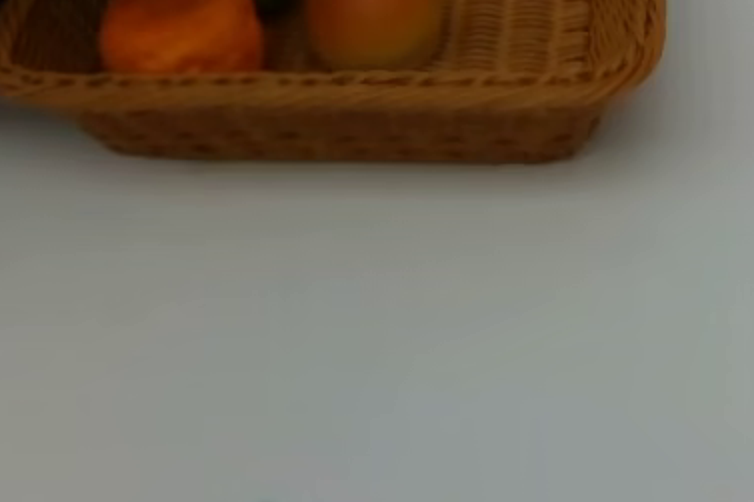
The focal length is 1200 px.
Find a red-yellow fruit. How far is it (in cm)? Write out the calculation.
Pixel: (373, 1)
Edges: (307, 6), (443, 6)
Apparent size = 443 - 307 = 136 px
True size ~ 6.4 cm
Distance = focal length * true size / apparent size = 1200 * 6.4 / 136 = 56.5 cm
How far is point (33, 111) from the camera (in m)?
0.617
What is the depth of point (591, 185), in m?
0.540
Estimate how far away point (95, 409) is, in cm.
47.9
